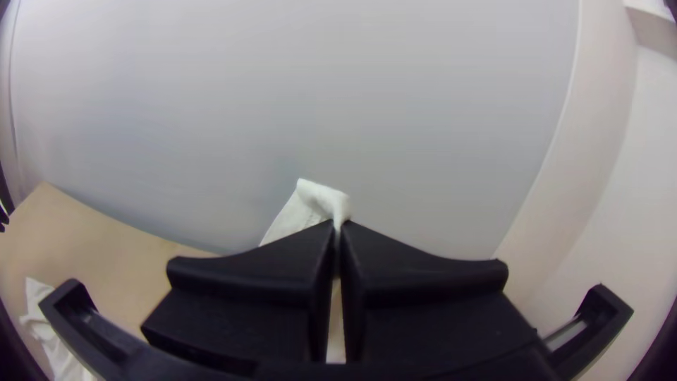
**Order the point at (192, 30) and the point at (465, 106) by distance to the camera: which is closest?**
It looks like the point at (192, 30) is nearer.

**Can you tell how far the point at (504, 125) is from the camera?**
Around 44.1 centimetres.

**I'd like the distance from the camera to the point at (321, 112).**
Roughly 38.4 centimetres.

**What's the depth to the point at (417, 204)?**
Looks like 49.1 centimetres.

**What is the depth value of the point at (234, 96)?**
35.1 centimetres, roughly.

**How much distance separates the camera from the point at (424, 153)?**
Around 44.1 centimetres.

**Please compute the straight-line distance between the point at (424, 153) and the point at (504, 125).**
21.4 centimetres or so.

